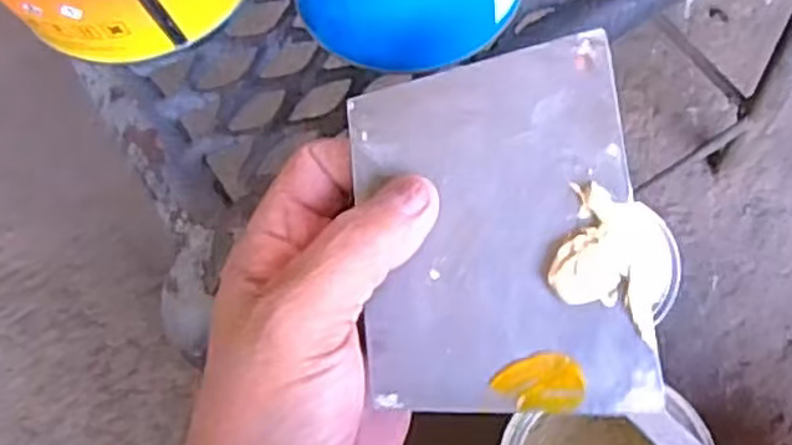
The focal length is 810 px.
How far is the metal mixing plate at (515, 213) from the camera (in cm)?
25.7
